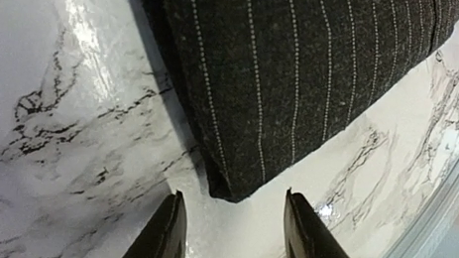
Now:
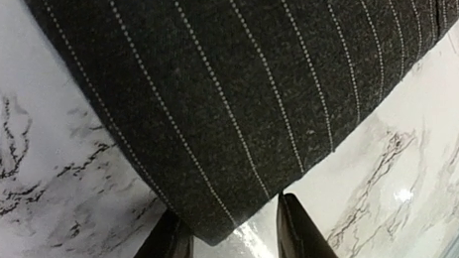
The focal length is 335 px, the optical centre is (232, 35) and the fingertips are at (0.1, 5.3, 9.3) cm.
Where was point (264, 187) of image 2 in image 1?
[293, 147]
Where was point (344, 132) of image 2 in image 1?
[358, 112]
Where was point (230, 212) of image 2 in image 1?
[264, 167]
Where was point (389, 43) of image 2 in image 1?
[403, 45]
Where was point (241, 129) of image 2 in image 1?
[299, 89]
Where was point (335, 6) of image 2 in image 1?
[377, 5]
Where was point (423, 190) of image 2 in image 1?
[385, 188]
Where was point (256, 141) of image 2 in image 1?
[304, 102]
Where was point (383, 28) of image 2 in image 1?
[402, 32]
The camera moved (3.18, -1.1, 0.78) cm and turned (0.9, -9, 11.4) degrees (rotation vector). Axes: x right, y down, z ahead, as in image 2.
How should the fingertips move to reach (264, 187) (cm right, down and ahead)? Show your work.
Same point in image 1: (293, 147)
Lens distortion: noticeable, but triangulation still works here
Without the rotation = (293, 147) rotated by (-0.9, 9, -11.4) degrees = (373, 138)
Disparity in x = 373 - 264 = 109 px
Pixels from centre = 373 - 232 = 141 px
Depth = (focal length * move right - pixels from centre * move ahead) / disparity = (335 * 3.18 - 141 * 0.78) / 109 = (1065.3 - 109.98) / 109 = 955.32 / 109 = 8.8 cm
Right of the camera ≈ 0.9 cm
Down from the camera ≈ 4.3 cm
Offset = (right, down, depth) - fingertips = (0.9, 4.3, 8.8) - (0.1, 5.3, 9.3) = (0.8, -1.0, -0.5) cm
Between the fingers? maybe
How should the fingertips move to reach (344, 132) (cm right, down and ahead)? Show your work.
Same point in image 1: (358, 112)
Lens distortion: noticeable, but triangulation still works here
Without the rotation = (358, 112) rotated by (-0.9, 9, -11.4) degrees = (438, 90)
Disparity in x = 438 - 344 = 94 px
Pixels from centre = 438 - 232 = 206 px
Depth = (focal length * move right - pixels from centre * move ahead) / disparity = (335 * 3.18 - 206 * 0.78) / 94 = (1065.3 - 160.68) / 94 = 904.62 / 94 = 9.6 cm
Right of the camera ≈ 3.5 cm
Down from the camera ≈ 3.0 cm
Offset = (right, down, depth) - fingertips = (3.5, 3.0, 9.6) - (0.1, 5.3, 9.3) = (3.4, -2.3, 0.3) cm
Between the fingers? no
